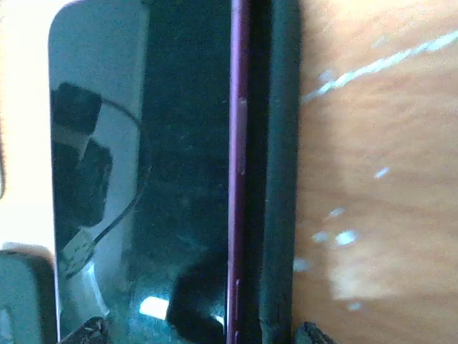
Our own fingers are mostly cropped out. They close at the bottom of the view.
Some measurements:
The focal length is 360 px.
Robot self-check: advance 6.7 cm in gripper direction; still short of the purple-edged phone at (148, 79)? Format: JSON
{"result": false}
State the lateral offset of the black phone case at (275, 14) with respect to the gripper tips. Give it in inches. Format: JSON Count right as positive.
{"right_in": 0.6}
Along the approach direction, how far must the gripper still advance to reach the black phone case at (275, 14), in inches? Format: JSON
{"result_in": 0.9}
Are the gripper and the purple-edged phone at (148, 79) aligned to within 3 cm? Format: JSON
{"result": false}
